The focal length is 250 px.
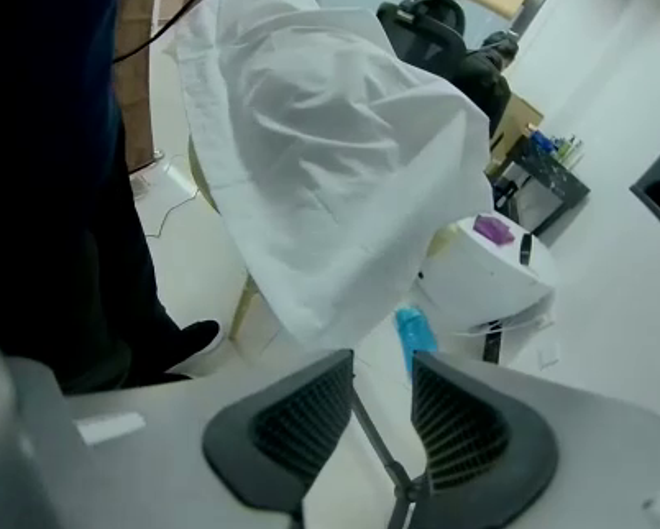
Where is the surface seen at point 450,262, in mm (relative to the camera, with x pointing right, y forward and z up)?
(533, 1017, 2)

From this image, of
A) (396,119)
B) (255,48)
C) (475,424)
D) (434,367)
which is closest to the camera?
(475,424)

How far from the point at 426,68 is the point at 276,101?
0.79m

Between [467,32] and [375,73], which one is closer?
[375,73]

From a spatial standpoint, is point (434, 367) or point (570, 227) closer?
point (434, 367)

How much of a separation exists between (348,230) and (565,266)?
3.991ft

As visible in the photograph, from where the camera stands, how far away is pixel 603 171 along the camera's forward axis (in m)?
0.74

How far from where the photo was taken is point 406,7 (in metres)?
0.56

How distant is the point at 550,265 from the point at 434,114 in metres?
1.11

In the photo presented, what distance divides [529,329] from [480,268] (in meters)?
0.39

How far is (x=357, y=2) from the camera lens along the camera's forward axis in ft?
6.42

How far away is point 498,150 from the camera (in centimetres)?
163.2

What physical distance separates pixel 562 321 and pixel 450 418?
1086 millimetres

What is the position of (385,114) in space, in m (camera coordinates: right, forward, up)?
(0.050, 0.216, 0.150)

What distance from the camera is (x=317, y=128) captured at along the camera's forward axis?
224 mm

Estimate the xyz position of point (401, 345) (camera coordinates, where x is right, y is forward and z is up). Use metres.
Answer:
(0.306, 1.060, -0.369)

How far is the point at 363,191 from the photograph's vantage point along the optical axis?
21.6 cm

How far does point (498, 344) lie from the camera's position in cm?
104.7

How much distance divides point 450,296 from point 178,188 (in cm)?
150.0

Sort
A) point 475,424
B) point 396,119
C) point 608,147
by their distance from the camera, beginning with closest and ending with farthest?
point 475,424
point 396,119
point 608,147

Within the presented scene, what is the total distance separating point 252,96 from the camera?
0.25 meters

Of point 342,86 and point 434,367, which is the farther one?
point 342,86

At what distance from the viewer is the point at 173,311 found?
0.91 metres
